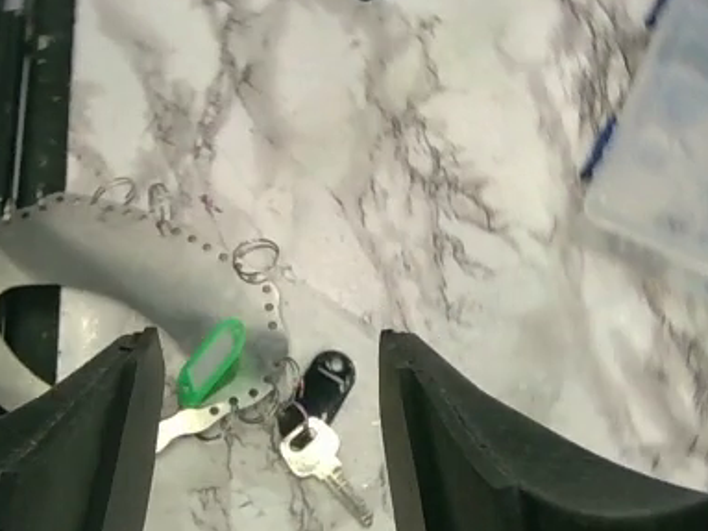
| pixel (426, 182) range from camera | 15.5 inches |
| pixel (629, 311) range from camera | 14.6 inches |
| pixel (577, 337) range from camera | 14.2 inches |
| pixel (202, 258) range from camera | 14.3 inches |
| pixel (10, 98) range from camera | 15.7 inches |
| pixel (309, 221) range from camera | 14.9 inches |
